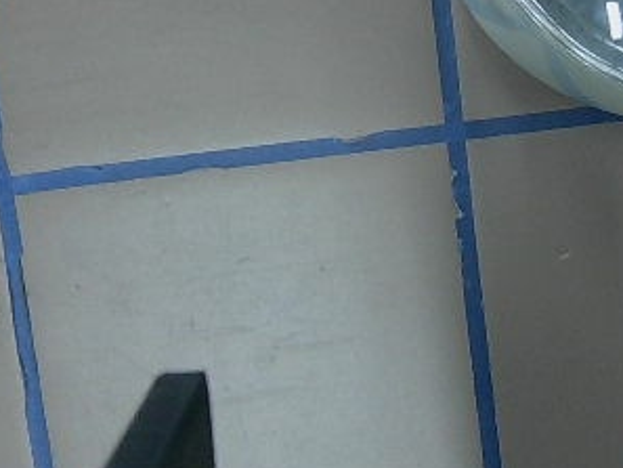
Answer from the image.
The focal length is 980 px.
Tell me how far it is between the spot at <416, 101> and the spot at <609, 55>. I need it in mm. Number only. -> 147
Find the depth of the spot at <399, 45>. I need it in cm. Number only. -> 50.6
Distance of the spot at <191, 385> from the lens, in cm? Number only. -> 14.4
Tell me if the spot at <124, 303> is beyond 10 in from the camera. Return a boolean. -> true
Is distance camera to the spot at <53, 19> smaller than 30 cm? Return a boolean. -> false
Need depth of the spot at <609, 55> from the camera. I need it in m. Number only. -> 0.377
